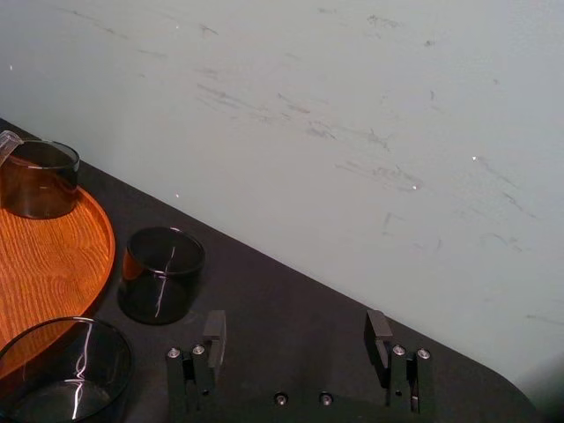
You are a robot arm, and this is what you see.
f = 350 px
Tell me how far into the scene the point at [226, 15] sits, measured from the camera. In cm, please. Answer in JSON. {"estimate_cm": 38.0}
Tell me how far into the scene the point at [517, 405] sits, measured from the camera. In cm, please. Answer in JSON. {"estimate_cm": 37.4}
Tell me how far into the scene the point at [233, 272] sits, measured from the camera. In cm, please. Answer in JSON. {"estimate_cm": 39.7}
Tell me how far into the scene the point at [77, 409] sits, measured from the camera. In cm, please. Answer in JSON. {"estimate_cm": 21.6}
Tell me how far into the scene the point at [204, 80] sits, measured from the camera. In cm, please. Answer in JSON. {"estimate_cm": 41.4}
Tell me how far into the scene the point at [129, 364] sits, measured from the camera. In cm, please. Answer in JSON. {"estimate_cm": 19.8}
